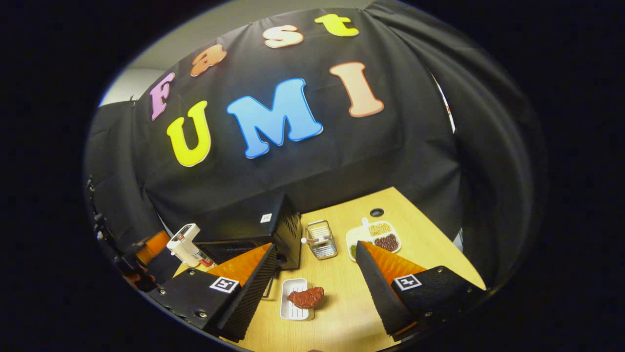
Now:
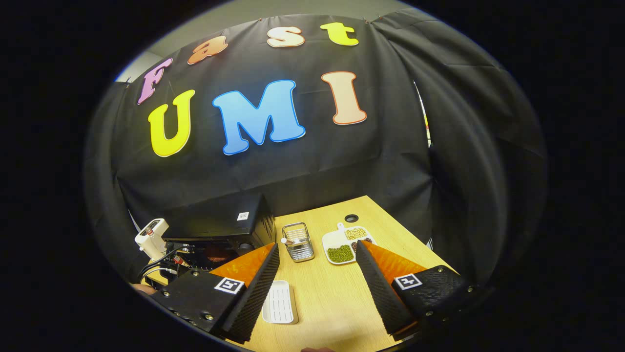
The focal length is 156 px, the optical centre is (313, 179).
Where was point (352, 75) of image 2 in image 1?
[361, 65]
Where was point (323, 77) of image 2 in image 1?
[331, 71]
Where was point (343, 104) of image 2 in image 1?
[357, 95]
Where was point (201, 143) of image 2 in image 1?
[222, 149]
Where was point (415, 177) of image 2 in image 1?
[442, 165]
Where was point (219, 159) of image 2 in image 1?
[242, 163]
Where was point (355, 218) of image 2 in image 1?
[381, 212]
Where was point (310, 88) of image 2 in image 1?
[321, 84]
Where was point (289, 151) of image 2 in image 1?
[309, 149]
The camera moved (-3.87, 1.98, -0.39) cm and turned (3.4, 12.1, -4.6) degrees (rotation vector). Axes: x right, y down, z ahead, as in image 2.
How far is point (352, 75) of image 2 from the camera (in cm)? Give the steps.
Match in image 1: (361, 65)
Lens distortion: too large to triangulate
Depth ≈ 55.8 cm
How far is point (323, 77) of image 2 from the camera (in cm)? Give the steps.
Match in image 1: (331, 71)
Lens distortion: too large to triangulate
Depth ≈ 54.7 cm
